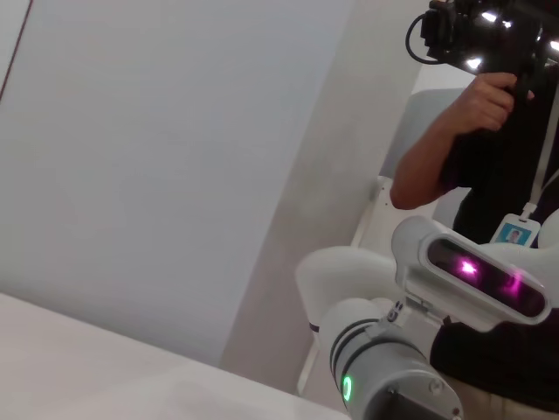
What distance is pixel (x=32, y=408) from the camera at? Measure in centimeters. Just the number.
47.3
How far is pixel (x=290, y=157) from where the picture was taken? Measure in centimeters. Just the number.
70.2
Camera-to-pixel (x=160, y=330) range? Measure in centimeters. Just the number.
72.6
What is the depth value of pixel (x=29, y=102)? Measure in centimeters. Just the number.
68.1
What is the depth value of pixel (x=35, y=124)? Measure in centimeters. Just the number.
68.6
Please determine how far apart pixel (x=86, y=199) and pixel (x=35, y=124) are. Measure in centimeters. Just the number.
11.2
